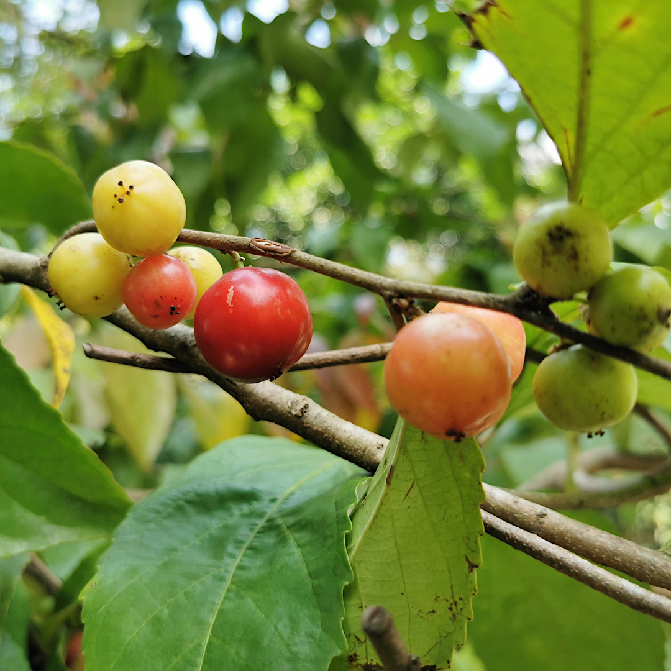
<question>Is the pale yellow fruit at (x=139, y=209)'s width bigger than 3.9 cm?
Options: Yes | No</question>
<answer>No</answer>
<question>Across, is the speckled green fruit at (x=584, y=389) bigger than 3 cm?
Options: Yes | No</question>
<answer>No</answer>
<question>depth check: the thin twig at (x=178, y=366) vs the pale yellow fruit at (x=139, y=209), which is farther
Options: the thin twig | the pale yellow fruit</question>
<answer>the thin twig</answer>
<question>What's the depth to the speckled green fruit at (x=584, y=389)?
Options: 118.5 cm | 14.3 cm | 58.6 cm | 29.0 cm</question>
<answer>14.3 cm</answer>
